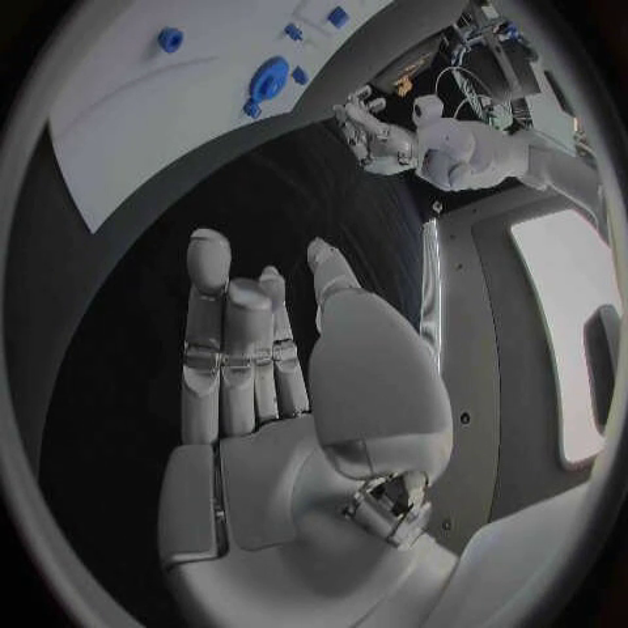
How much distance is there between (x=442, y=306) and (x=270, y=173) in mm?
1759

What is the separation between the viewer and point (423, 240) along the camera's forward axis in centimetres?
210.5

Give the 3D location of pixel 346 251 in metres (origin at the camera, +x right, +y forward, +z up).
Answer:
(0.205, 0.937, 0.274)

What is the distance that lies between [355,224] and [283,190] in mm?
518

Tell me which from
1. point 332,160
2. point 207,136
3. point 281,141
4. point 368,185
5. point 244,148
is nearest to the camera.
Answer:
point 207,136

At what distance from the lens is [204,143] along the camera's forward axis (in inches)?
6.83

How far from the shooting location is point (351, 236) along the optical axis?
0.989 meters

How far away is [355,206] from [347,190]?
0.099 metres

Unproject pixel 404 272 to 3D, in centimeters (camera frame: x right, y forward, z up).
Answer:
(86.6, 143.6, 29.6)

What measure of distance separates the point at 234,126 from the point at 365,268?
0.965m

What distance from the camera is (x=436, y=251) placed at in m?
1.846

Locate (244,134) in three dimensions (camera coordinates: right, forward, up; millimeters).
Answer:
(-114, 238, 254)

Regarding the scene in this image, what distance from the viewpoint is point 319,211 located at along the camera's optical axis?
849 millimetres

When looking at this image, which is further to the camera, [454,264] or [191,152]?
[454,264]

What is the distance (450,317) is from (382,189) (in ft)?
3.871

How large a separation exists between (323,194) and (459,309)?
150.8 centimetres

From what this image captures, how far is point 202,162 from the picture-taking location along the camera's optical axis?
0.205 meters

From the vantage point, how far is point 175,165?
0.518ft

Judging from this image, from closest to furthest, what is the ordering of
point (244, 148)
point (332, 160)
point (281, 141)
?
point (244, 148) → point (281, 141) → point (332, 160)

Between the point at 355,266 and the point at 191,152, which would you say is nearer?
the point at 191,152

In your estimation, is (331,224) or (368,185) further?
(368,185)

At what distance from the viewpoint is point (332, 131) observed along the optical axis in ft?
3.541

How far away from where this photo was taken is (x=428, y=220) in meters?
2.251
